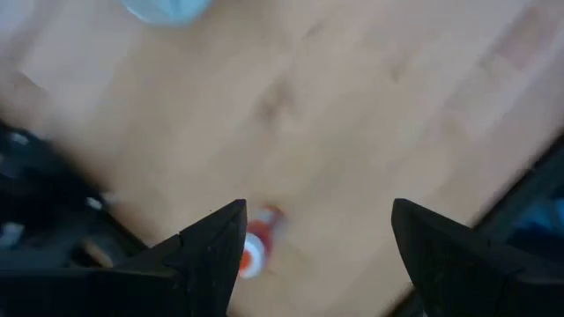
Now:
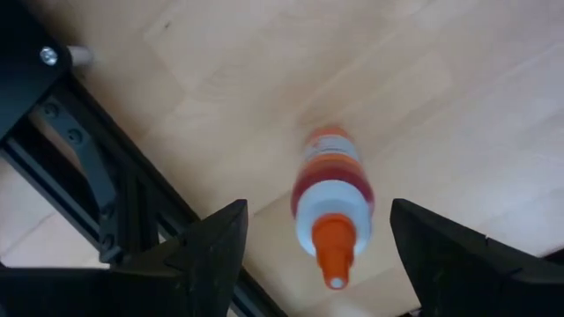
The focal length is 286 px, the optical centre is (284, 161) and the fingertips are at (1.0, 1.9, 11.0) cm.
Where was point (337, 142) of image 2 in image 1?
[263, 214]
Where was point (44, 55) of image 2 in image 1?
[90, 203]
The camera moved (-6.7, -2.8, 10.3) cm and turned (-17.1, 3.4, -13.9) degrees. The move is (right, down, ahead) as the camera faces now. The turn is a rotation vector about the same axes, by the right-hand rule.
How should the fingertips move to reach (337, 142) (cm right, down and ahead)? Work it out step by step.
Match in image 1: (263, 214)
Lens distortion: small
Corrected for the turn = (263, 214) rotated by (17.1, -3.4, 13.9) degrees = (244, 120)
Shift in x = 244 − 337 = -93 px
Pixels from centre = 244 − 284 = -40 px
Depth = (focal length × move right − pixels from centre × move ahead) ÷ shift = (286 × (-6.7) − (-40) × 10.3) ÷ (-93) = (-1916.2 − (-412)) ÷ (-93) = -1504.2 ÷ (-93) = 16.2 cm
Right of the camera = (x − centre x) × depth ÷ focal length = (337 − 284) × 16.2 ÷ 286 = 3.0 cm
Down from the camera = (y − centre y) × depth ÷ focal length = (142 − 161) × 16.2 ÷ 286 = -1.1 cm
From the fingertips = (right, down, depth) − fingertips = (3.0, -1.1, 16.2) − (1.0, 1.9, 11.0) = (2.0, -3.0, 5.2) cm
Between the fingers? no
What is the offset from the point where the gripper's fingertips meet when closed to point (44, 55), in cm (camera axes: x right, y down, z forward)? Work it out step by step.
Match in image 1: (90, 203)
Lens distortion: small, but the parallax is too slight for a reliable depth
Depth ≈ 16.0 cm
Right of the camera ≈ -13.7 cm
Down from the camera ≈ -6.0 cm
From the fingertips = (right, down, depth) − fingertips = (-13.7, -6.0, 16.0) − (1.0, 1.9, 11.0) = (-14.7, -7.9, 5.0) cm
Between the fingers? no
